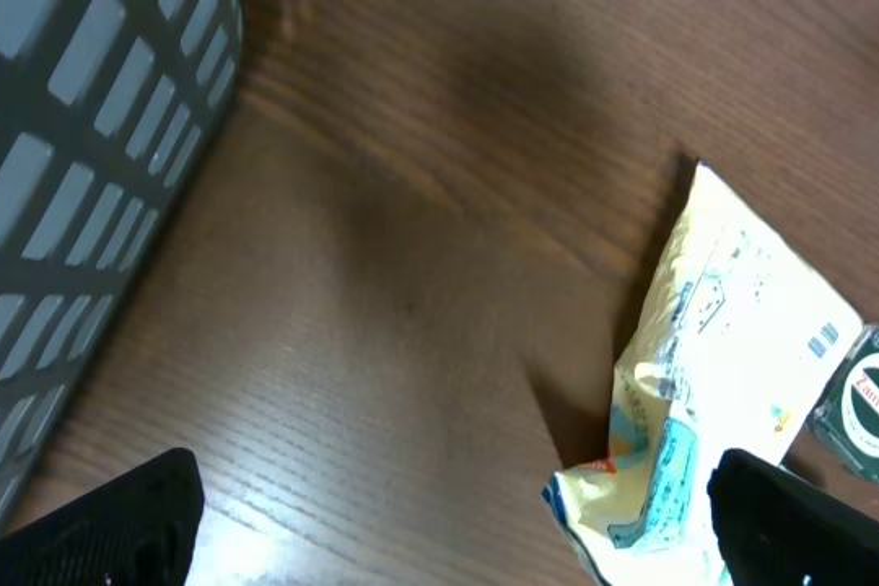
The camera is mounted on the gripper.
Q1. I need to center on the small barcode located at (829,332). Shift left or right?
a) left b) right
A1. b) right

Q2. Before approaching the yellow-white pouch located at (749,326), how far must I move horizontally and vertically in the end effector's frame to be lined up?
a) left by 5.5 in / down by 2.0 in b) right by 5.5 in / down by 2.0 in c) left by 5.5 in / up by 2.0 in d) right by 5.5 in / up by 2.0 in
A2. b) right by 5.5 in / down by 2.0 in

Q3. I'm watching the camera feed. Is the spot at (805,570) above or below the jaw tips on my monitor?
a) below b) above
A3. a) below

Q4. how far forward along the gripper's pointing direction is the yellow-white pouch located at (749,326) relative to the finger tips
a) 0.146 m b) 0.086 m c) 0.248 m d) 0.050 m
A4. a) 0.146 m

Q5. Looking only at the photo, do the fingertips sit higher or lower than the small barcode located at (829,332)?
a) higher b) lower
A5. b) lower

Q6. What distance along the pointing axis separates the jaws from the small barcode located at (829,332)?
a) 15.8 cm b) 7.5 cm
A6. a) 15.8 cm

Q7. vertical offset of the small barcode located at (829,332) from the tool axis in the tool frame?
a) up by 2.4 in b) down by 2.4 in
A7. b) down by 2.4 in

